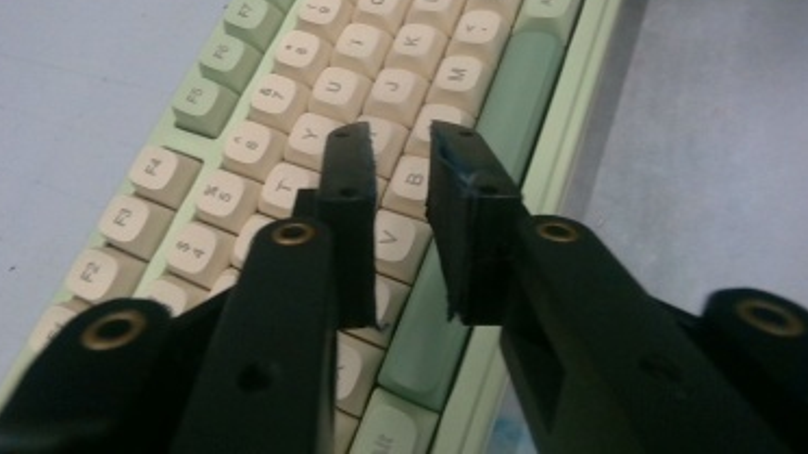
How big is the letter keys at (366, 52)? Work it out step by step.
Actual size ≈ 1.7 cm
Endpoints: (337, 40), (383, 59)
Size in the image = √((383 − 337)² + (59 − 40)²) = 50 px
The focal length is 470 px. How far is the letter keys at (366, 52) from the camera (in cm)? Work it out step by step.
Depth = focal length × actual size / size in the image = 470 × 1.7 / 50 = 16.0 cm
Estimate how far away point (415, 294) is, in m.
0.128
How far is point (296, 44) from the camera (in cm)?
16.5
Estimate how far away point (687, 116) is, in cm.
15.4
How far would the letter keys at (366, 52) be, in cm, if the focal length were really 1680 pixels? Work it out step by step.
Depth = focal length × actual size / size in the image = 1680 × 1.7 / 50 = 57.1 cm
